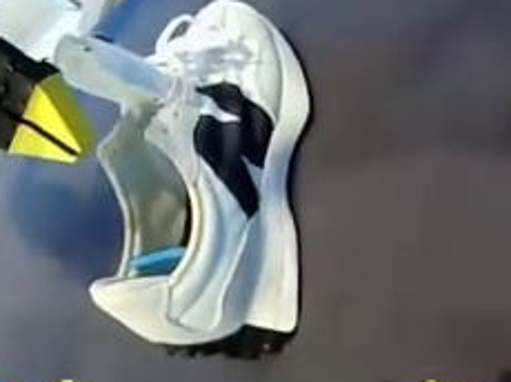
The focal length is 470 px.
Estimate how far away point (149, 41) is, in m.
0.57
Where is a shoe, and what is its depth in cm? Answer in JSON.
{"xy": [194, 158], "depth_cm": 27.1}
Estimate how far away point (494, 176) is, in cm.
23.2
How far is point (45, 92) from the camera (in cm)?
20.1
